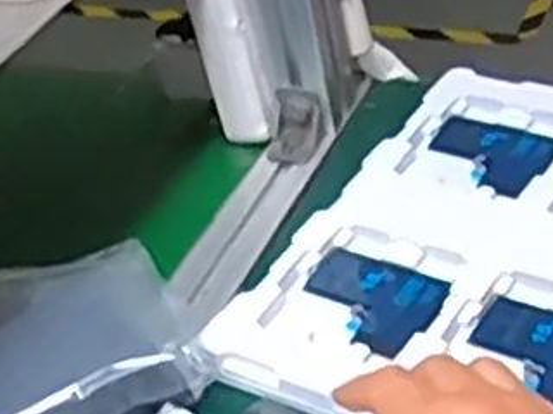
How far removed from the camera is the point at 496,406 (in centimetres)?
38.3

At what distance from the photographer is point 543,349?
1.713 ft

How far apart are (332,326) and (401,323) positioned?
3.6 centimetres

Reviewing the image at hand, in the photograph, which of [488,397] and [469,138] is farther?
[469,138]

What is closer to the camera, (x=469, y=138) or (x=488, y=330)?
(x=488, y=330)

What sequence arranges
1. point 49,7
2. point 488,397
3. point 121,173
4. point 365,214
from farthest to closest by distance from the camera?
point 121,173
point 365,214
point 49,7
point 488,397

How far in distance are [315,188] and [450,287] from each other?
0.392 feet

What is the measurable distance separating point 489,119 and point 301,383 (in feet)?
0.790

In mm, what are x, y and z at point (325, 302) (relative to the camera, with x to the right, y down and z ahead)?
(26, 50, 576)

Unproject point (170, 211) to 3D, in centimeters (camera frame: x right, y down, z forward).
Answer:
(-7.7, 0.4, 83.7)

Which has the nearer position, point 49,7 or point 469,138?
point 49,7

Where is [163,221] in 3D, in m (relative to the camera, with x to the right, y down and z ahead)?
(-0.083, 0.012, 0.843)

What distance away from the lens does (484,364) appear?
43.3cm

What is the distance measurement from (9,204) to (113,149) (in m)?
0.107

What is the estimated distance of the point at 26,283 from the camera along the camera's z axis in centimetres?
59.1

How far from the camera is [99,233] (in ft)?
2.841

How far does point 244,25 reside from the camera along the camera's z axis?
2.222 feet

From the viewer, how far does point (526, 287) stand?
55.5 centimetres

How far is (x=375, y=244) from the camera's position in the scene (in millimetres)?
602

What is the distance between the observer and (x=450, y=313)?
21.51 inches

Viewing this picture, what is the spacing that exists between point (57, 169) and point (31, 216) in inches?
1.90

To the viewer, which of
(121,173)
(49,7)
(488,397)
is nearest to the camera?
(488,397)

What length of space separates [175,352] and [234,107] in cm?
22.6
